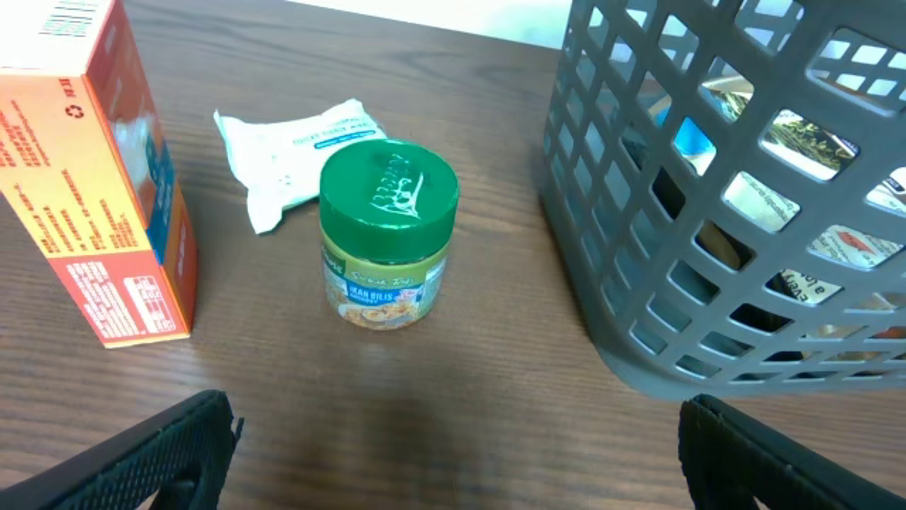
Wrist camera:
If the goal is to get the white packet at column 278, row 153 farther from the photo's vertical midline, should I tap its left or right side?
Right
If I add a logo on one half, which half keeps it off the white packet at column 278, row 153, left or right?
Right
